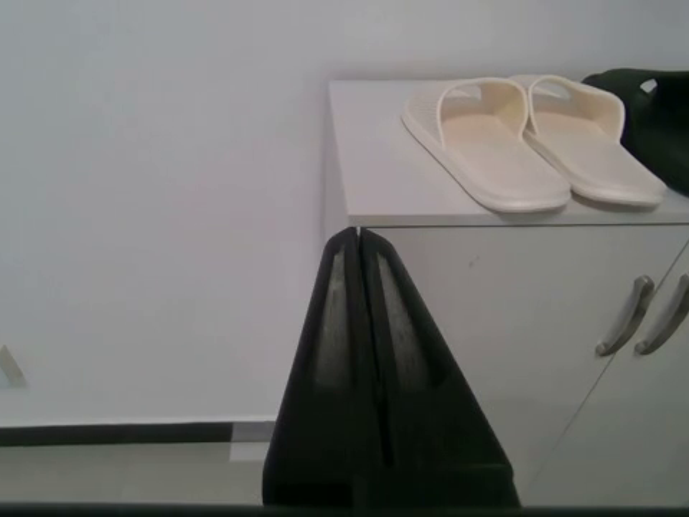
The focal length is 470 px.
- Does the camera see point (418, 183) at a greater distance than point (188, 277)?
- no
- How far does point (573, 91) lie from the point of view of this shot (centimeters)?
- approximately 36.6 cm
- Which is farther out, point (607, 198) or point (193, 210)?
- point (193, 210)
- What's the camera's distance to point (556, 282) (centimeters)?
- approximately 33.8 cm
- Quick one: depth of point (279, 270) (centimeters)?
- approximately 62.6 cm
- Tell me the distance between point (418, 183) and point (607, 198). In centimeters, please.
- approximately 11.6 cm
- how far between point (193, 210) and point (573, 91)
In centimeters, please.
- approximately 41.5 cm
